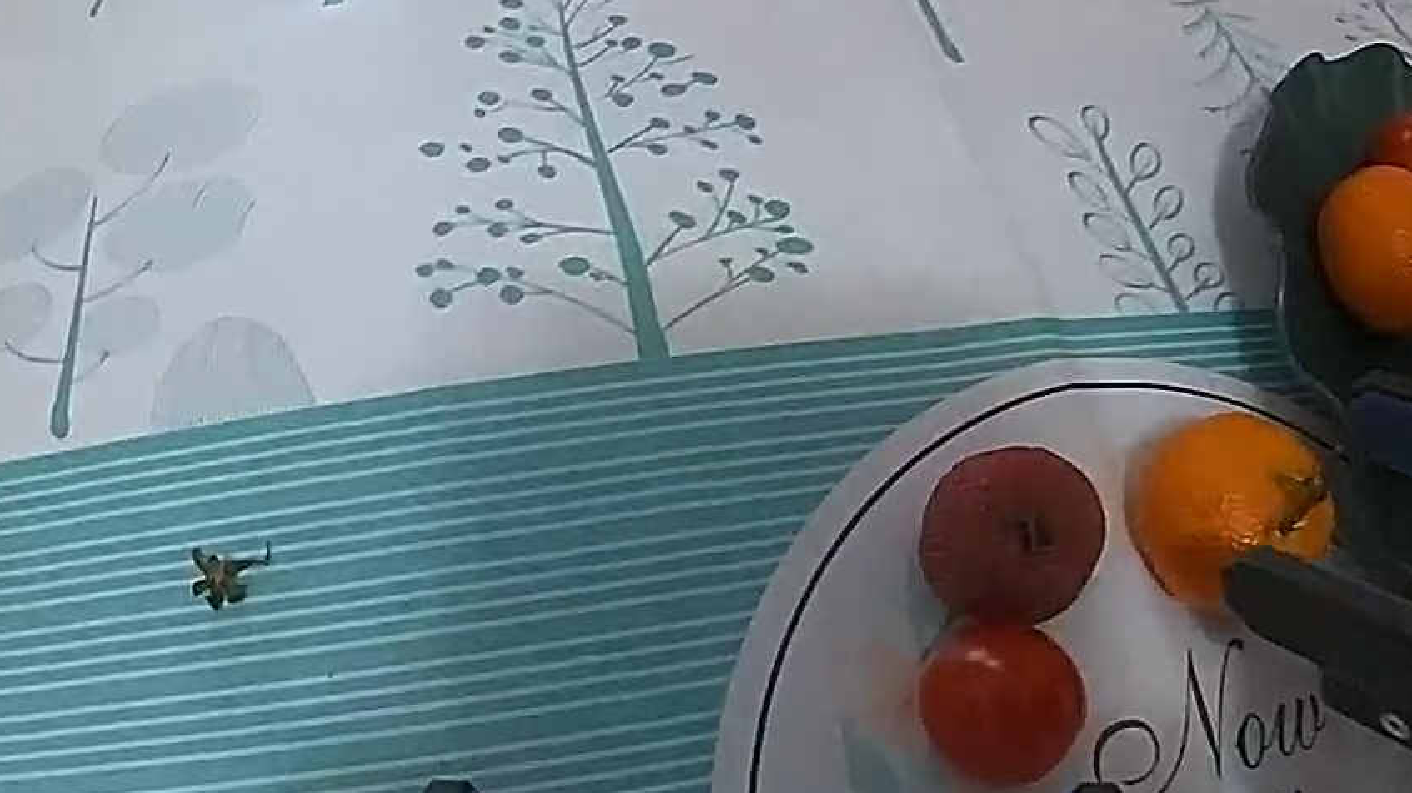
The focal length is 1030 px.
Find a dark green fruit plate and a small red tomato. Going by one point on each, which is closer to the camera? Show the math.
Dark green fruit plate: at (1326, 115), depth ≈ 24.3 cm
Small red tomato: at (1001, 702), depth ≈ 16.2 cm
Compare the depths: 16.2 < 24.3
Closer: small red tomato
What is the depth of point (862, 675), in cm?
18.2
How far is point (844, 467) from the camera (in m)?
0.20
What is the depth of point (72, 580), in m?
0.17
